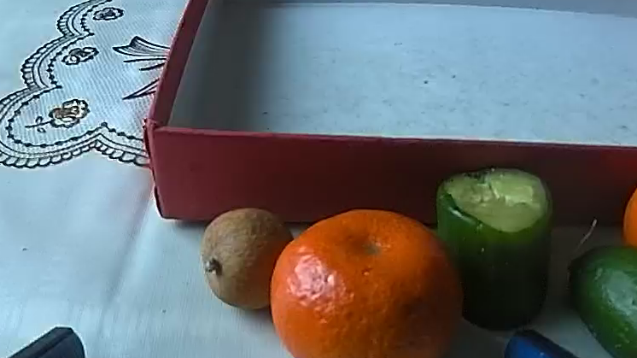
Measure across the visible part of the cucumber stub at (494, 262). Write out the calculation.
Physical span ≈ 4.2 cm
Edge pixels: (494, 169), (494, 328)
Span in pixels = 328 - 169 = 159 px
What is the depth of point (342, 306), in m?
0.132
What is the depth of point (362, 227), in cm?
14.6
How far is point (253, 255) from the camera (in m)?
0.157
